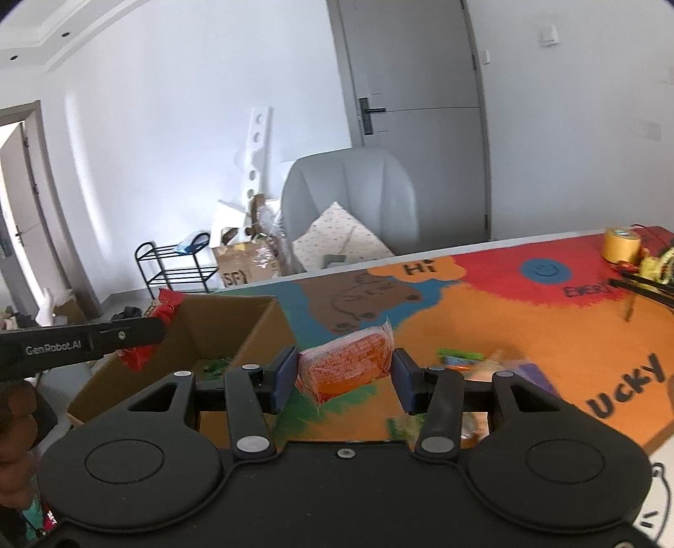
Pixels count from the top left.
Which sits in front relative to the camera, the cardboard box at (235,329) or the spot at pixel (530,186)? Answer in a sentence. Answer: The cardboard box at (235,329) and the spot at pixel (530,186) differ in depth, and the closer of them is the cardboard box at (235,329).
Which sits in front relative to the camera, the orange snack packet at (347,365) or the colourful mat at (526,329)? Answer in a sentence. Answer: The orange snack packet at (347,365) and the colourful mat at (526,329) differ in depth, and the closer of them is the orange snack packet.
Which sits in front relative to the camera, the spot at pixel (240,270) or the spot at pixel (251,449)? Answer in a sentence. Answer: The spot at pixel (240,270) and the spot at pixel (251,449) differ in depth, and the closer of them is the spot at pixel (251,449).
Which sits in front relative to the camera, the spot at pixel (334,168) or the spot at pixel (211,237)? Answer in a sentence. Answer: The spot at pixel (334,168) and the spot at pixel (211,237) differ in depth, and the closer of them is the spot at pixel (334,168).
Which sits in front relative to the camera, the spot at pixel (204,90) or the spot at pixel (167,246)? Answer in a sentence. Answer: The spot at pixel (204,90) and the spot at pixel (167,246) differ in depth, and the closer of them is the spot at pixel (204,90).
What is the direct line distance between the colourful mat at (526,329) and the orange snack packet at (347,365) (meters)? Answer in a sentence. Answer: The orange snack packet at (347,365) lies at a distance from the colourful mat at (526,329) of about 0.31 m.
